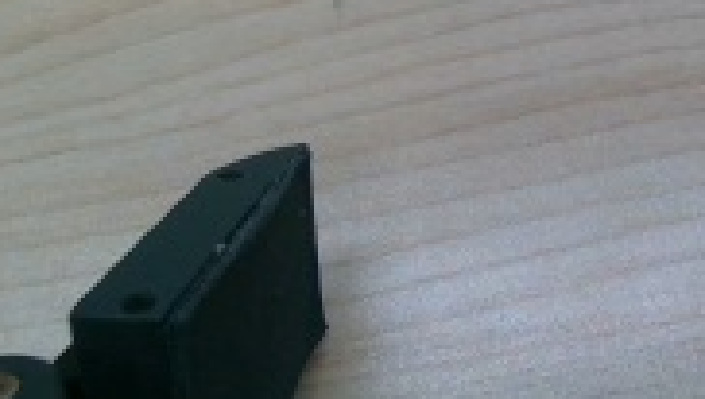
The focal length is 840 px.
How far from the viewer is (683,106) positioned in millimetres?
114

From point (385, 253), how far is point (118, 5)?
6.1 centimetres

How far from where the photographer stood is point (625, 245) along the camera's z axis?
0.11m

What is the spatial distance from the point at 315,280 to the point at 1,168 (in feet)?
0.17

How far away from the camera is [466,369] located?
10.5 centimetres

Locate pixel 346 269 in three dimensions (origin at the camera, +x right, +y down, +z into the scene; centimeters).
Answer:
(0.0, 0.9, 11.4)

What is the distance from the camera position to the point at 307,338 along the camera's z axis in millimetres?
106

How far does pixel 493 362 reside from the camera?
0.343 feet

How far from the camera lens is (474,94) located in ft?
0.40

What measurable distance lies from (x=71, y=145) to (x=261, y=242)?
0.194ft

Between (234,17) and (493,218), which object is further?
(234,17)

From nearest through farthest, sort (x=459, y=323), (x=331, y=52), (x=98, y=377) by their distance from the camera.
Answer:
(x=98, y=377) < (x=459, y=323) < (x=331, y=52)

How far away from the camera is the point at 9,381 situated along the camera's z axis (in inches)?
2.77

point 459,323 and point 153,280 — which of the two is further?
point 459,323

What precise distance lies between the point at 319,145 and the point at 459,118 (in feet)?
0.07

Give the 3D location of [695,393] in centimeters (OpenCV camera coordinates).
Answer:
(4.2, 2.4, 9.8)

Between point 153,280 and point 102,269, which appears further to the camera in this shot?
point 102,269

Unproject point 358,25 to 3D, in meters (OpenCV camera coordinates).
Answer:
(0.001, -0.027, 0.131)

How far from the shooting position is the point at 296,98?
12.7 centimetres

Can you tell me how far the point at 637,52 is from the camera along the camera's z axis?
0.392 feet

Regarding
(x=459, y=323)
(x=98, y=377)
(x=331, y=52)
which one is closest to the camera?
(x=98, y=377)

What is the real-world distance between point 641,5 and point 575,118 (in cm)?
2.3

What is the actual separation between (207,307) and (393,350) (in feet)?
0.14
